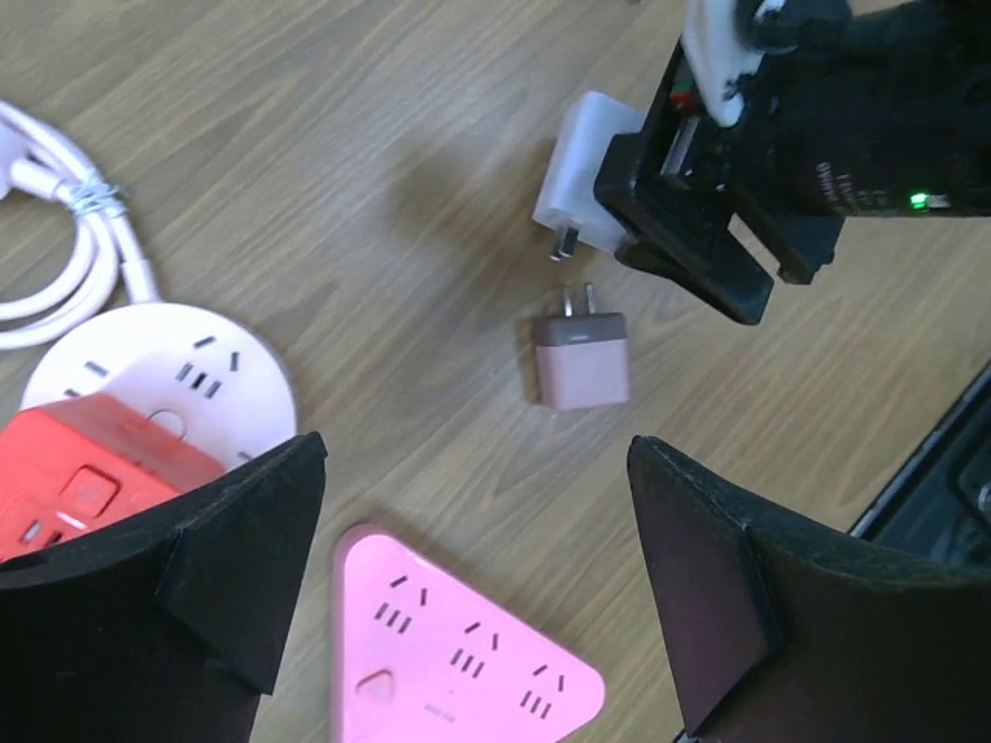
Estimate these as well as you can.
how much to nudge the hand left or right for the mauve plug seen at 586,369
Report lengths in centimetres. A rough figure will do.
right: 5 cm
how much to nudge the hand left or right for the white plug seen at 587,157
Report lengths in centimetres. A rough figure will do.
right: 4 cm
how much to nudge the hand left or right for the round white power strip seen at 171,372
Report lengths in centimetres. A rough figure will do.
left: 12 cm
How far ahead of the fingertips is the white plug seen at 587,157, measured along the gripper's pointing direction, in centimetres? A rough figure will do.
approx. 16 cm
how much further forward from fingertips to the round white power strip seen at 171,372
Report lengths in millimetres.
approx. 72 mm
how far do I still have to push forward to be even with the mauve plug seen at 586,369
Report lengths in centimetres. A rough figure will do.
approx. 11 cm
